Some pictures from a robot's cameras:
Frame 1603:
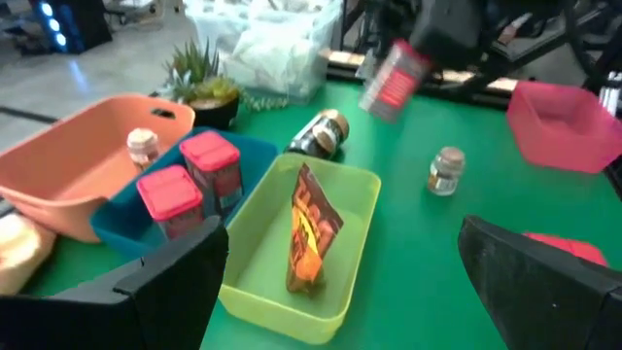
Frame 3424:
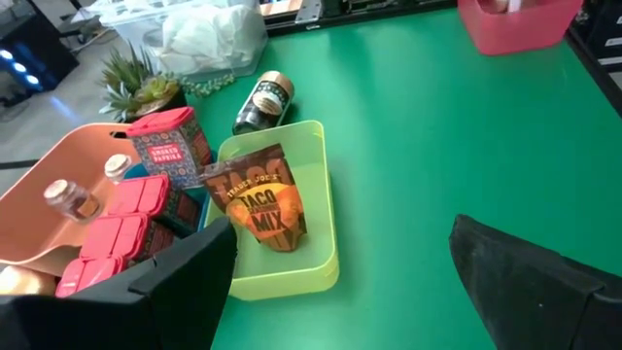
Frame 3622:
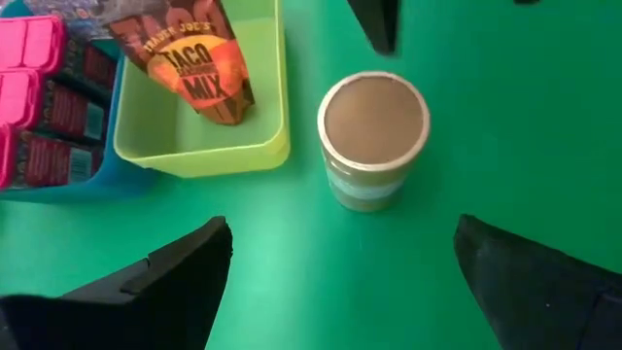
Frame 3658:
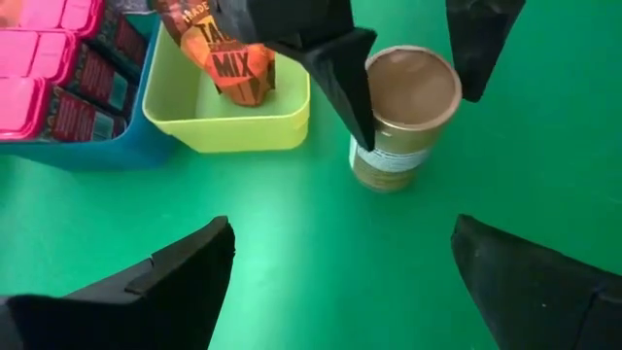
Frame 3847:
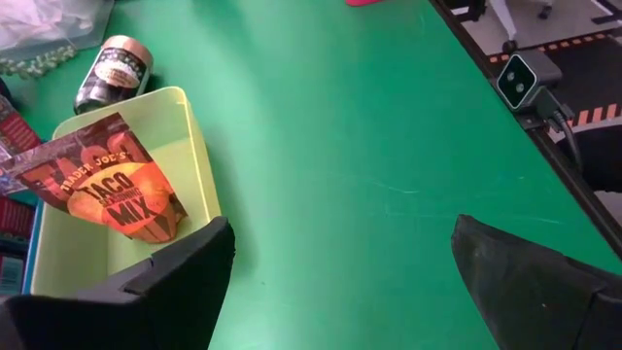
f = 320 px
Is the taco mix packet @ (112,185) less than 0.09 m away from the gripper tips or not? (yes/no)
no
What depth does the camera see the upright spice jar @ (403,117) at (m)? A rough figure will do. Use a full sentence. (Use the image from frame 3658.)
The depth of the upright spice jar @ (403,117) is 0.17 m.
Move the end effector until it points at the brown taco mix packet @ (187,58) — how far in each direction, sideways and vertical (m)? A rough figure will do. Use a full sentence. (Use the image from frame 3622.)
To aim the arm at the brown taco mix packet @ (187,58), jog it 0.10 m to the left and 0.06 m up.
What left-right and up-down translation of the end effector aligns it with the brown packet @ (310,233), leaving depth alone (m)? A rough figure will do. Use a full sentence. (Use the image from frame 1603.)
In the wrist camera view, aligning the jaws with the brown packet @ (310,233) takes a move of 0.01 m to the left and 0.08 m down.
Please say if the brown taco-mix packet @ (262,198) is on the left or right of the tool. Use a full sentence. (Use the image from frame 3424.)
To reach the brown taco-mix packet @ (262,198), the hand has to go left.
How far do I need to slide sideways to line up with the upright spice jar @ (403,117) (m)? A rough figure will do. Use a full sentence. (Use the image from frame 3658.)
The off-center distance of the upright spice jar @ (403,117) from the gripper centerline is 0.04 m to the right.
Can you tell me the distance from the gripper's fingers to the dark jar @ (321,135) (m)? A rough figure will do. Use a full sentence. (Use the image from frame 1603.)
The distance from the fingertips to the dark jar @ (321,135) is 0.34 m.
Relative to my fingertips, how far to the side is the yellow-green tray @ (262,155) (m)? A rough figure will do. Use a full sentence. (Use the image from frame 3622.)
The sideways correction needed to align the end effector with the yellow-green tray @ (262,155) is 0.05 m to the left.
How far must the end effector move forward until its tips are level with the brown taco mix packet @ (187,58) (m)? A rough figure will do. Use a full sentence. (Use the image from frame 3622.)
Depth-wise, along the approach, the brown taco mix packet @ (187,58) lies in front of the fingers by 0.15 m.
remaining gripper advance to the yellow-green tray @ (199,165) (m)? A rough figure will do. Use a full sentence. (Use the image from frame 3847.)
The approach-axis offset between the TCP and the yellow-green tray @ (199,165) is 0.16 m.
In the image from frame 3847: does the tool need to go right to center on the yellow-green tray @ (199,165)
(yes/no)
no
